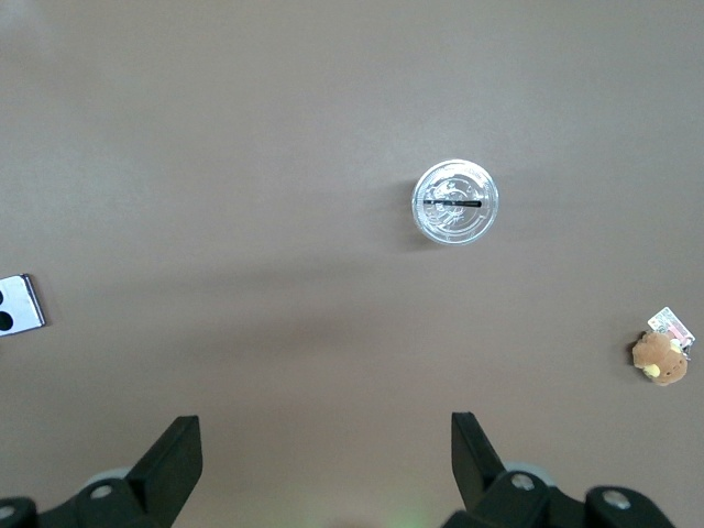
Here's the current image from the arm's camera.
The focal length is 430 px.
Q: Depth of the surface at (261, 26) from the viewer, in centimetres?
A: The depth is 59.3 cm.
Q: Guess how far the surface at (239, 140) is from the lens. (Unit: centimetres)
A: I'd estimate 61.9 cm.
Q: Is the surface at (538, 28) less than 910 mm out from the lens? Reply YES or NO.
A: YES
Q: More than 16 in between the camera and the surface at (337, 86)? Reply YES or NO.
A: YES
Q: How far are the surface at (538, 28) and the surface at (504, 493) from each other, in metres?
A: It comes to 0.650 m.
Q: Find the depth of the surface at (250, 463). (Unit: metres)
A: It's roughly 0.703 m from the lens.
